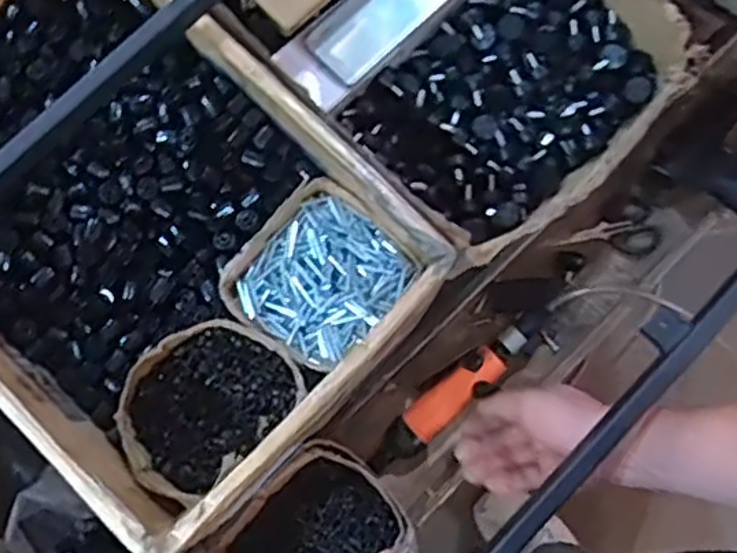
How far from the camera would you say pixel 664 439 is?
0.596 meters

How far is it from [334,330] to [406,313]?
0.365ft

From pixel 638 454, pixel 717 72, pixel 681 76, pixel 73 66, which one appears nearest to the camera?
pixel 638 454

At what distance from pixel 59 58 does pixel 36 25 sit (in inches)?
1.81

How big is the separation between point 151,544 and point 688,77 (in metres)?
0.588

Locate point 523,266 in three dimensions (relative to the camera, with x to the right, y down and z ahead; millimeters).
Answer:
(172, -11, 877)

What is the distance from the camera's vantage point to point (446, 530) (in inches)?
59.23

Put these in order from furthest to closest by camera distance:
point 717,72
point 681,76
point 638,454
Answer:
point 717,72 → point 681,76 → point 638,454

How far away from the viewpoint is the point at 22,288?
2.475ft

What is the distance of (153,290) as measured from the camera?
0.766m

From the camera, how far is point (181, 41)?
752 millimetres

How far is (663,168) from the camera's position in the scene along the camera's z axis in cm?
86.3

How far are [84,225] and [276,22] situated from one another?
0.907ft

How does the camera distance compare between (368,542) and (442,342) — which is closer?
(368,542)

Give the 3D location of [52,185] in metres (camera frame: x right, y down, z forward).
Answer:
(-0.312, -0.090, 0.768)

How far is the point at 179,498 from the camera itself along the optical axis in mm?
689

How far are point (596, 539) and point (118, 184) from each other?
3.288 feet

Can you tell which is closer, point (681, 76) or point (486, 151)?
point (681, 76)

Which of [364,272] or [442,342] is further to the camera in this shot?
[442,342]

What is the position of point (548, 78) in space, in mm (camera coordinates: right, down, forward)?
(189, -209, 826)

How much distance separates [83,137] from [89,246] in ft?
0.354

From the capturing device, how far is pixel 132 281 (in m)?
0.764

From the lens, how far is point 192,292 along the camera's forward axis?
76.4 cm
